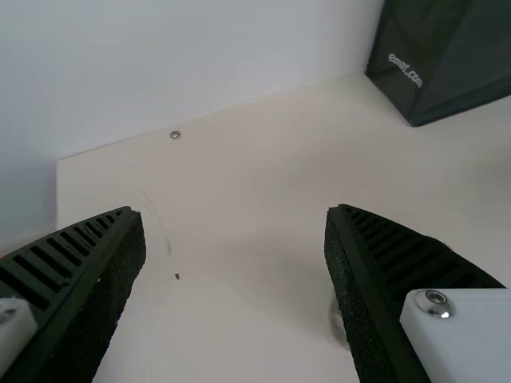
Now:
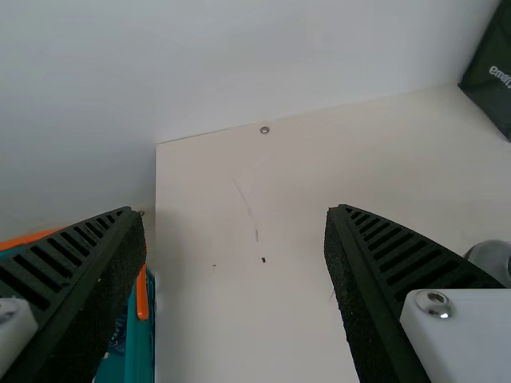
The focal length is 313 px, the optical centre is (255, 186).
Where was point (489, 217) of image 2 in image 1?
[396, 203]
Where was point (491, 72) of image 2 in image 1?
[390, 59]
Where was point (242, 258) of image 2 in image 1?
[154, 278]
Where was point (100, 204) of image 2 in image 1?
[4, 232]
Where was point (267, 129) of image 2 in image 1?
[177, 134]
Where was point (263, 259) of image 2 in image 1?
[177, 276]
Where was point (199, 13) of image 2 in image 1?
[69, 14]
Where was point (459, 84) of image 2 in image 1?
[365, 72]
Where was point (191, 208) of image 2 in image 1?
hidden
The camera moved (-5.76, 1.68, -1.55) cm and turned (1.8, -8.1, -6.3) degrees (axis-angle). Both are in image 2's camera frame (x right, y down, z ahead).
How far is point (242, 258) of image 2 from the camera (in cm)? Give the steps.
Same point in image 1: (154, 278)
Lens distortion: small
Without the rotation = (154, 278) rotated by (-1.8, 8.1, 6.3) degrees = (191, 276)
Disparity in x = 191 - 242 = -51 px
Pixels from centre = 191 - 255 = -64 px
Depth = (focal length * move right - pixels from centre * move ahead) / disparity = (313 * (-5.76) - (-64) * (-1.55)) / (-51) = (-1802.88 - 99.2) / (-51) = -1902.08 / (-51) = 37.3 cm
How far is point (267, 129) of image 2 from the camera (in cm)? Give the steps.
Same point in image 1: (177, 134)
Lens distortion: small
Without the rotation = (177, 134) rotated by (-1.8, 8.1, 6.3) degrees = (228, 140)
Disparity in x = 228 - 267 = -39 px
Pixels from centre = 228 - 255 = -27 px
Depth = (focal length * move right - pixels from centre * move ahead) / disparity = (313 * (-5.76) - (-27) * (-1.55)) / (-39) = (-1802.88 - 41.85) / (-39) = -1844.73 / (-39) = 47.3 cm
